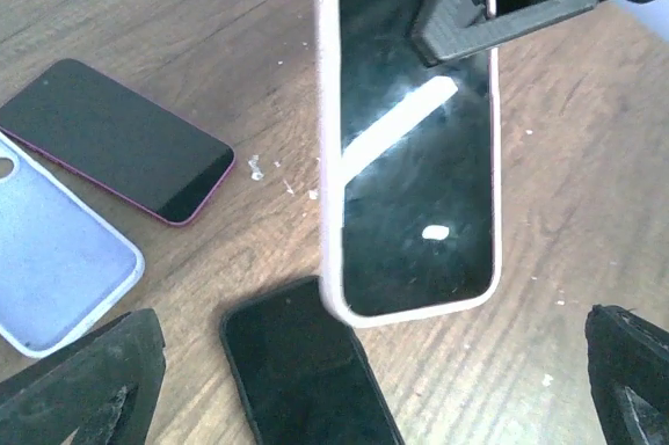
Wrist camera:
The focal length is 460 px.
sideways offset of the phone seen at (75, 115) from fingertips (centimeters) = left by 20.3
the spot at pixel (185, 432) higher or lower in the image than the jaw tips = lower
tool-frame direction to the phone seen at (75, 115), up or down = down
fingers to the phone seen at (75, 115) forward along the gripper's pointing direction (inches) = 8.9
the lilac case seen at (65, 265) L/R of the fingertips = left
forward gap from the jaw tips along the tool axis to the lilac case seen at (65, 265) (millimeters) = 148
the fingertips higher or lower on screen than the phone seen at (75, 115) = lower
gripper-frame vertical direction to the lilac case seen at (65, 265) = down
